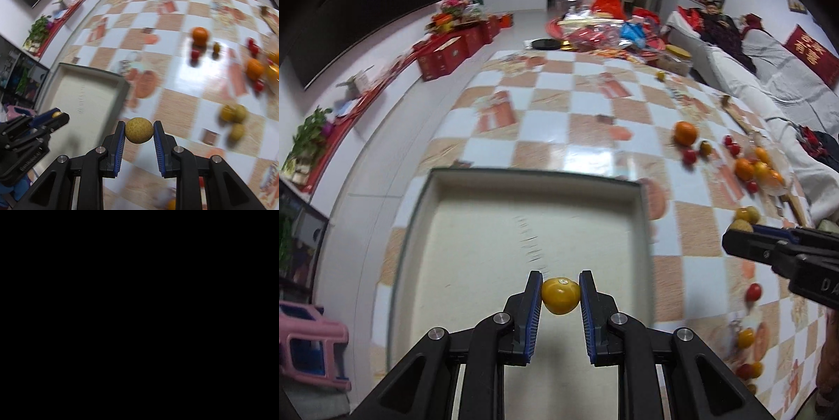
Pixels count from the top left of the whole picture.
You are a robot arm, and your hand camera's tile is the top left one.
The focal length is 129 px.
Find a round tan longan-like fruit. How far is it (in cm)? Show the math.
Location: (139, 130)
Edge pixels: (139, 117), (139, 144)
Span in the image = 144 - 117 = 27 px
Physical span ~ 2.5 cm
Distance from the camera = focal length * physical span / span in the image = 129 * 2.5 / 27 = 11.9 cm
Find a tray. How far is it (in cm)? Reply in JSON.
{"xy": [83, 94], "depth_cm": 25.5}
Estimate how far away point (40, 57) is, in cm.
111.6
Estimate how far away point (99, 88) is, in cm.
24.7
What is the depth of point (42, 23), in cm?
105.2
